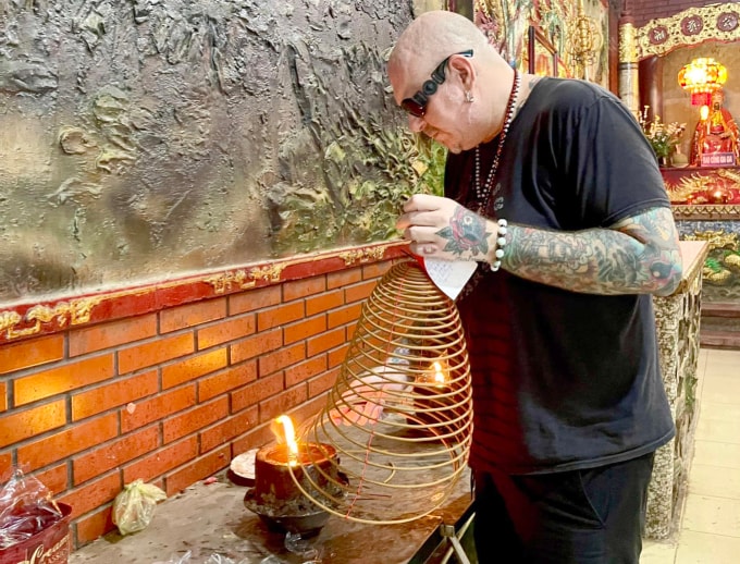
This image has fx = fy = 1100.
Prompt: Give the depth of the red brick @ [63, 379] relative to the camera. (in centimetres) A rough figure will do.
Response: I'd estimate 167 centimetres.

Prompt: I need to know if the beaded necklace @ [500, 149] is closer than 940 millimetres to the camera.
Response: No

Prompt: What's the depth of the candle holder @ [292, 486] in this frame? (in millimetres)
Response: It's about 1679 millimetres away.

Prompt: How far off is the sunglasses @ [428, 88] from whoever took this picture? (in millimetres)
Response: The depth is 1582 millimetres.

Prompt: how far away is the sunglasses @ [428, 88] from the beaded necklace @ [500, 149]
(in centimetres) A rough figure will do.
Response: Approximately 14 centimetres.

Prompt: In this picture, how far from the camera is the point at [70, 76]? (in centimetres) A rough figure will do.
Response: The camera is 163 centimetres from the point at [70, 76].

